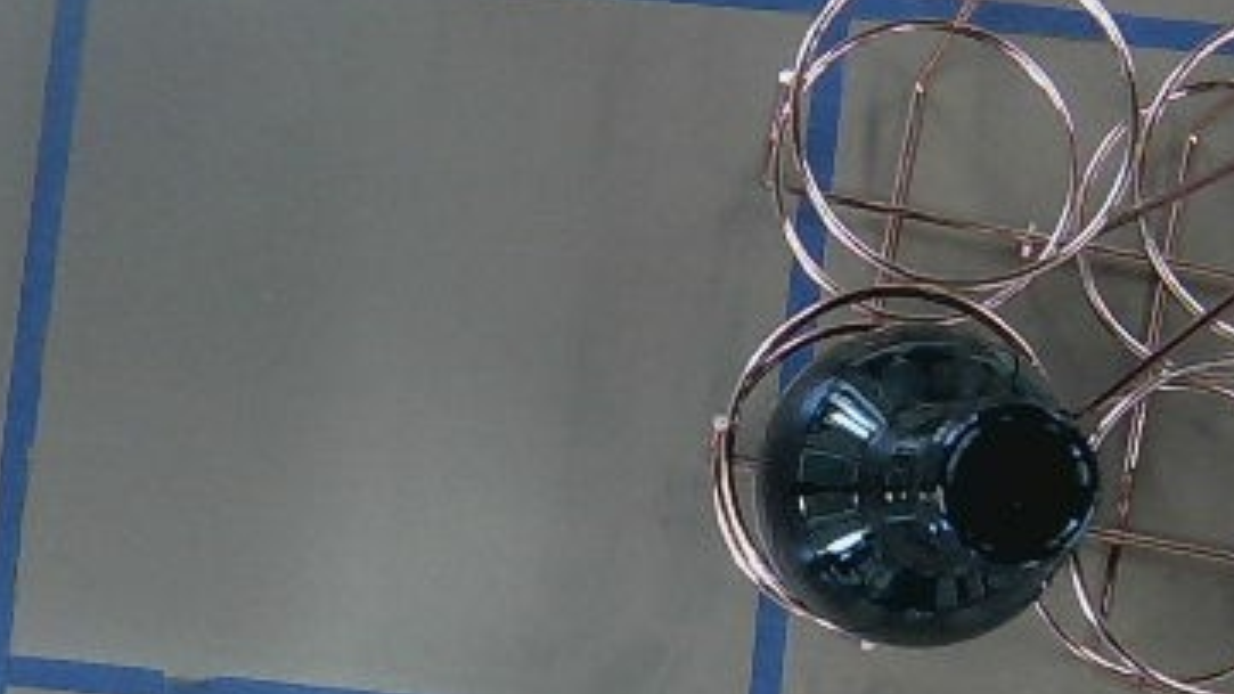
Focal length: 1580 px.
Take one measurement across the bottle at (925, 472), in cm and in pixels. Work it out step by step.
Real size ≈ 6.9 cm
Endpoints: (823, 618), (1010, 352)
Size in the image = sqrt((1010 - 823)^2 + (618 - 352)^2) = 325 px
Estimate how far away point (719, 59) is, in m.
0.504
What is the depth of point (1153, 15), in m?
0.504
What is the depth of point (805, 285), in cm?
50.2
